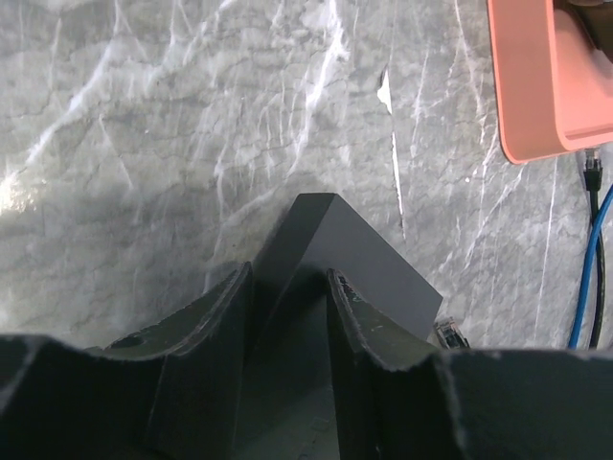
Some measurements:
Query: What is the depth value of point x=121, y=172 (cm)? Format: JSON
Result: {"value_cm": 13.9}
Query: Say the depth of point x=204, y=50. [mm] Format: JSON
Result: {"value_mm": 156}
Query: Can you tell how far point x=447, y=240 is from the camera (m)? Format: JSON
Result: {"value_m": 0.246}
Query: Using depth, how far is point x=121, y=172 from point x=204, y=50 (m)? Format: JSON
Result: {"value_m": 0.062}
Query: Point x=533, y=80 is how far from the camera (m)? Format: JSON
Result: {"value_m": 0.256}
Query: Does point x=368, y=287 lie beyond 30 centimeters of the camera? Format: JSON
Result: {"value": false}
